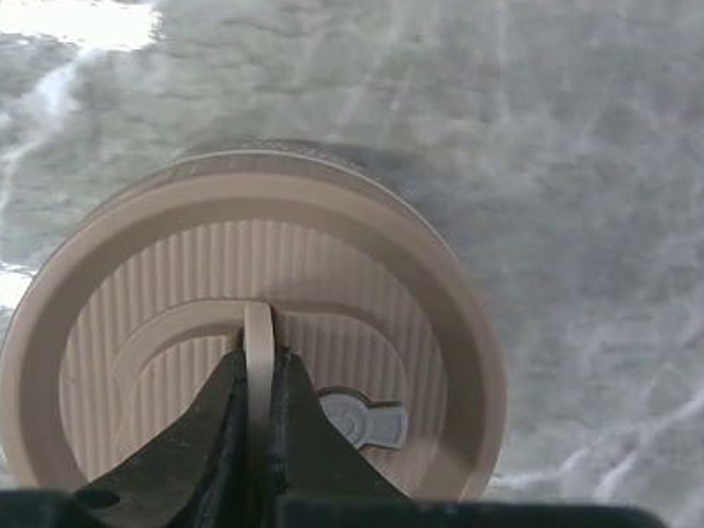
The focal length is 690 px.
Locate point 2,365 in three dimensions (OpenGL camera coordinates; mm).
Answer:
(-73, -21, -138)

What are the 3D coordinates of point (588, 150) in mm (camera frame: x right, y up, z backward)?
(68, 33, -207)

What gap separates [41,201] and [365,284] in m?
0.110

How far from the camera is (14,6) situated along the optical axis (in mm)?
185

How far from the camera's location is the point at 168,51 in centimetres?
19.2

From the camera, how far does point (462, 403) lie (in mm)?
165

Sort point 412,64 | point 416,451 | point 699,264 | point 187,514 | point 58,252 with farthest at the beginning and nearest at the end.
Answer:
point 699,264 > point 412,64 > point 416,451 > point 58,252 > point 187,514

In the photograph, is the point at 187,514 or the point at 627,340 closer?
the point at 187,514

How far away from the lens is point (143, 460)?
0.086m

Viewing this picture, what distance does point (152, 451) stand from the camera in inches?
3.50

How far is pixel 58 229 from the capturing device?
0.669 ft

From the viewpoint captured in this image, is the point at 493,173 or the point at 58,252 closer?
the point at 58,252

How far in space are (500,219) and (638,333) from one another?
59mm

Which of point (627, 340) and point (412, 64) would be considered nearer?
point (412, 64)

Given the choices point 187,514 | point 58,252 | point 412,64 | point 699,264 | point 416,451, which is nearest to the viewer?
point 187,514

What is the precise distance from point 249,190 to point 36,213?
0.097 m

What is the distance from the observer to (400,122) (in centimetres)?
20.2

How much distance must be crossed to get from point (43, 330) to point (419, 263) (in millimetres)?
81

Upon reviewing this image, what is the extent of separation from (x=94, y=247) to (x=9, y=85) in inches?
3.45

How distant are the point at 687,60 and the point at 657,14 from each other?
0.051 feet

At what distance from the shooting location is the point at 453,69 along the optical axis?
19.8 centimetres

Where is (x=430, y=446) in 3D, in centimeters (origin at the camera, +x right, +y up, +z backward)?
(1.9, -4.4, -17.0)

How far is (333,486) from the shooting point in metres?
0.079
